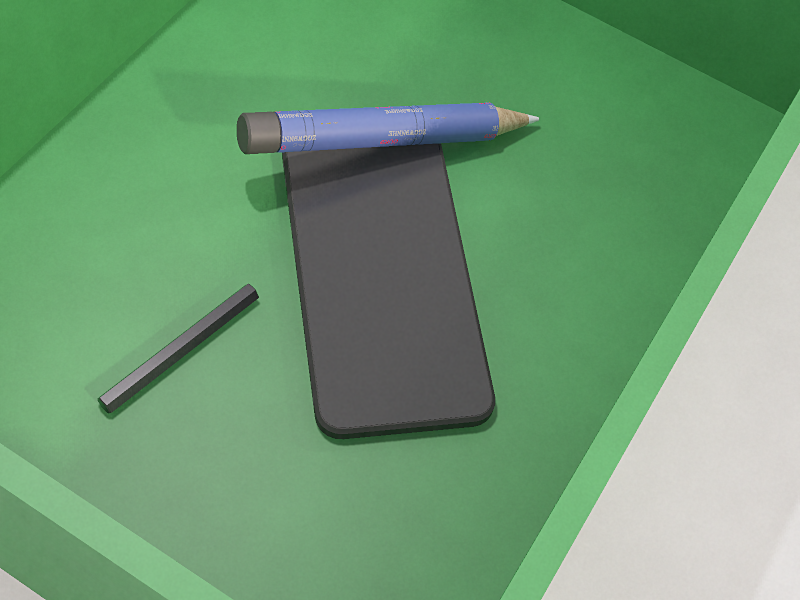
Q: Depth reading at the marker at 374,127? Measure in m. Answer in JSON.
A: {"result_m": 0.515}
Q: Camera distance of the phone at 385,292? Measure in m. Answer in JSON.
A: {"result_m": 0.498}
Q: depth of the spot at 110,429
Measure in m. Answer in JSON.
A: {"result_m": 0.461}
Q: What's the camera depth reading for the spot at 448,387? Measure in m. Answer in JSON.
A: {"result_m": 0.478}
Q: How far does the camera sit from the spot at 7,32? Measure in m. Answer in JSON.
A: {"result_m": 0.469}
